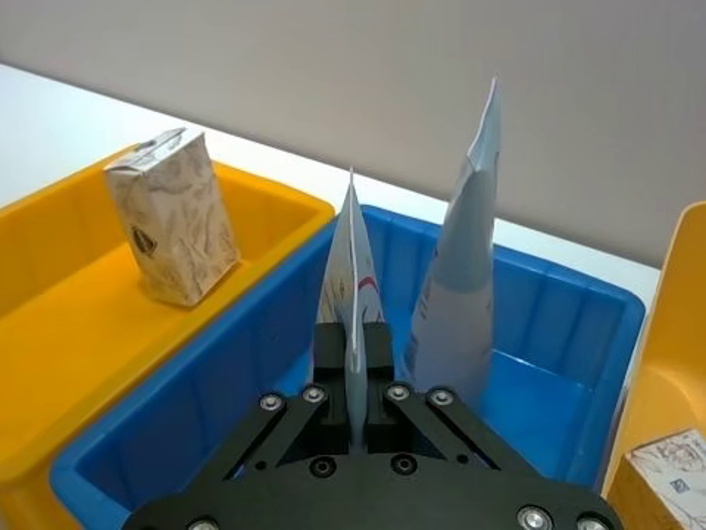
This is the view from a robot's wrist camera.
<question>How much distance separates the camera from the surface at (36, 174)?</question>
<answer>Roughly 50.0 cm</answer>
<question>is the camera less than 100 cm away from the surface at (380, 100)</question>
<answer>Yes</answer>
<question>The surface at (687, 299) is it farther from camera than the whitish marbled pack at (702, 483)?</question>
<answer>Yes</answer>
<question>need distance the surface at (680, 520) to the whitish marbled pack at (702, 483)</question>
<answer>Roughly 1.9 cm</answer>
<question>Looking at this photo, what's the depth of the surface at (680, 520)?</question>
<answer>Roughly 20.9 cm</answer>
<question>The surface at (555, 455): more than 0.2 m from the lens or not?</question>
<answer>Yes</answer>
